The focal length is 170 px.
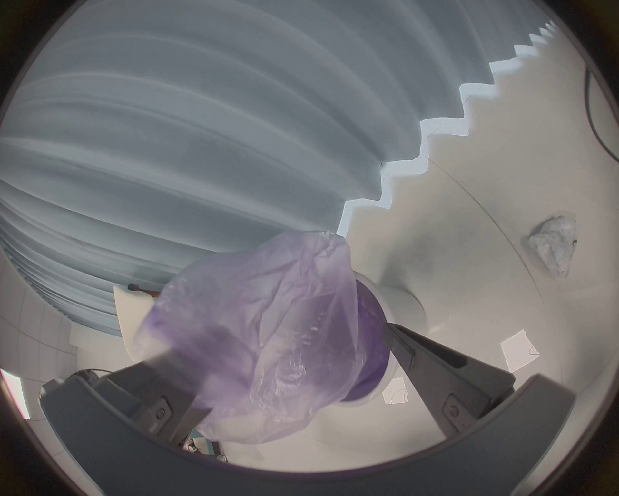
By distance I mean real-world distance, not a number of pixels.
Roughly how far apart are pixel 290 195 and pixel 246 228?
205 mm

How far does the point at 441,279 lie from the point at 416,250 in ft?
0.32

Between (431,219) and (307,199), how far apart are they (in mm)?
363

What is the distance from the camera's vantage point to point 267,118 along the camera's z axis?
0.860ft

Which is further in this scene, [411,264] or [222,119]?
[411,264]

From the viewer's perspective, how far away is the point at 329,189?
1.809ft

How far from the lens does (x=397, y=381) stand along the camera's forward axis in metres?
0.33

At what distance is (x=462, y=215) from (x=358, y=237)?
0.31 metres

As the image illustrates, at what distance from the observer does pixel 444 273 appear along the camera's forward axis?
1.035 ft

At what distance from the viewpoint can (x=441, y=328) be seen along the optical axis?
28.9 cm

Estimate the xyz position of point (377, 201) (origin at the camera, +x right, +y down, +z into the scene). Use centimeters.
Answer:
(21.7, -15.0, 49.4)

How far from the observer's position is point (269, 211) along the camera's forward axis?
47.8 centimetres

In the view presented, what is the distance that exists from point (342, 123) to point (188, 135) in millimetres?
381

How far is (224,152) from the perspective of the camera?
0.36 metres

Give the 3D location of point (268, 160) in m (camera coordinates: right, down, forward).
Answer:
(-0.114, -0.242, 0.424)

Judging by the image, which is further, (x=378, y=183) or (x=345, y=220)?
(x=345, y=220)

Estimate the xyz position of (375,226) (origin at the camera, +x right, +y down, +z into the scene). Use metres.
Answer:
(0.207, -0.070, 0.498)

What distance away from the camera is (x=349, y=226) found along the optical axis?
586 millimetres

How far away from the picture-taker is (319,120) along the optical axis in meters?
0.32

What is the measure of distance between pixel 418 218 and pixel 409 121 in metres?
0.25

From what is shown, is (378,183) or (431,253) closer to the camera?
(431,253)
